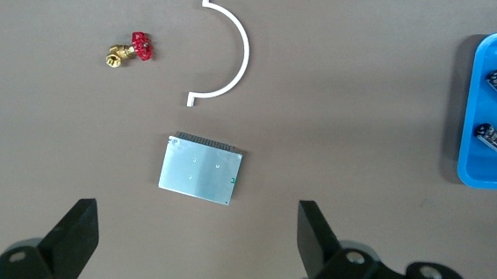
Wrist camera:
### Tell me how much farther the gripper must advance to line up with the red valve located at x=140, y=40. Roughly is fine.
0.41 metres

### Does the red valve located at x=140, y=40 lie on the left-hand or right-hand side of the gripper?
left

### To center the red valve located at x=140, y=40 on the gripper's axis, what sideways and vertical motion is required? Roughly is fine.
left 0.12 metres; up 0.11 metres

